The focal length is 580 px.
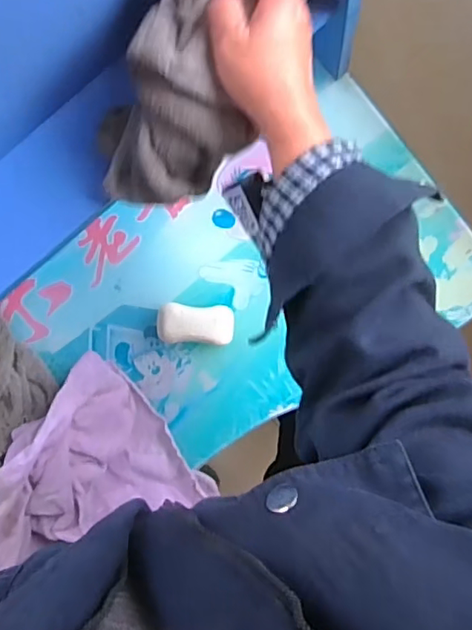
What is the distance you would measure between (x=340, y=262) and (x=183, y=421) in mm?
362

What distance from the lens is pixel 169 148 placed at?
434 millimetres

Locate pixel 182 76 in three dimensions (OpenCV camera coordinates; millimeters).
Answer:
(-37, -162, 387)

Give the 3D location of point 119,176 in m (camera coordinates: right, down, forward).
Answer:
(-0.096, -0.114, 0.468)

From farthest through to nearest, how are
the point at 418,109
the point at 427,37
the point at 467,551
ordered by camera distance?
the point at 418,109
the point at 427,37
the point at 467,551

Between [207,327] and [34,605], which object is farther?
[207,327]

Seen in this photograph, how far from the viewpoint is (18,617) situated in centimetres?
20.8

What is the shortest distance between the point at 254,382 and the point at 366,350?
12.41 inches

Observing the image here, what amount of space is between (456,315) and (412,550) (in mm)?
479

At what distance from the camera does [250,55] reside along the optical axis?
1.226ft

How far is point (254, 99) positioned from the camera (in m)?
0.383

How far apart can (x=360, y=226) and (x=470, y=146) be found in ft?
1.857

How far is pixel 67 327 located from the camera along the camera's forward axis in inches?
25.71

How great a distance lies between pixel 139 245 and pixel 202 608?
462 millimetres

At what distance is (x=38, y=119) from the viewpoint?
1.610 ft

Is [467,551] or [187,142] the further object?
[187,142]

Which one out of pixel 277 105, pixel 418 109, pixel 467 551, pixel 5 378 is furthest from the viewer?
pixel 418 109

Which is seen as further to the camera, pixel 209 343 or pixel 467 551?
pixel 209 343

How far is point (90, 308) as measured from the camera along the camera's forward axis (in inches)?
25.64

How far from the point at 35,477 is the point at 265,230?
0.359m

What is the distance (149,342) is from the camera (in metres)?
0.655

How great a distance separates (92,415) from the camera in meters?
0.600

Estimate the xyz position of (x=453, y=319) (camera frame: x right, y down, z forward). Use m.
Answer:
(0.238, 0.004, 0.659)
